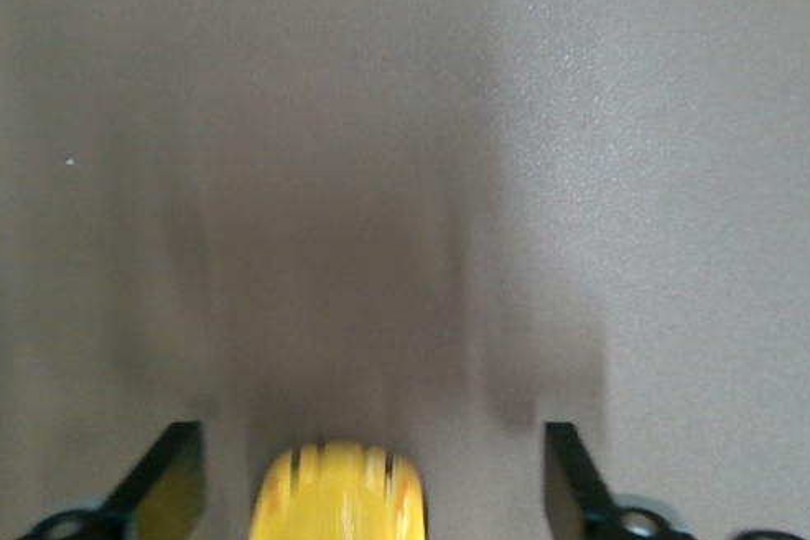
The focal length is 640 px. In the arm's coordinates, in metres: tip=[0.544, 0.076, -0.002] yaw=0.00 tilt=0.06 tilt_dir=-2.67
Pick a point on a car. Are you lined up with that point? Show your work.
Car: at (339, 514)
Spot straight below the gripper: (376, 427)
Error right in the image ≈ -0.007 m
Error up in the image ≈ -0.012 m
Image right, in the arm's axes = (cos(yaw), sin(yaw)) = (cos(0.00), sin(0.00)) = (1.000, 0.000)
Image up, in the arm's axes = (-sin(yaw), cos(yaw)) = (0.000, 1.000)
Move = error right × image right + error up × image up = -0.007 × (1.000, 0.000) + (-0.012) × (0.000, 1.000) = (-0.007, -0.012) m
Target = tip + move = (0.544, 0.076) + (-0.007, -0.012) = (0.537, 0.064) m
Length of the move = √((-0.007)² + (-0.012)²) = 0.014 m
Lined up (within 0.02 m)? 0.014 < 0.02, so yes
